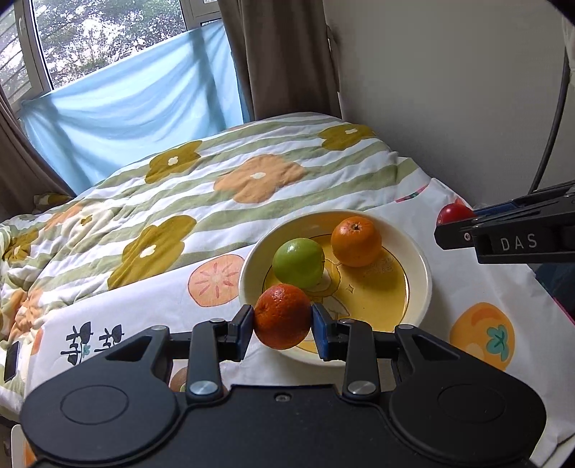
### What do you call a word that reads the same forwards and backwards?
It's called a palindrome.

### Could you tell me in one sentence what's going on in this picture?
A black robot gripper holds a round orange fruit over a plate with other fruit on it, on a bed with striped, flowery covers next to a window.

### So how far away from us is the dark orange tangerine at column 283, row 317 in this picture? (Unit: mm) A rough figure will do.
137

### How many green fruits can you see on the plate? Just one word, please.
One

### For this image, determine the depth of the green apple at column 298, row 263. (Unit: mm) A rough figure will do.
269

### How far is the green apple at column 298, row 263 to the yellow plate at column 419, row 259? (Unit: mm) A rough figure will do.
132

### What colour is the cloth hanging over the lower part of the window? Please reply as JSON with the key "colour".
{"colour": "light blue"}

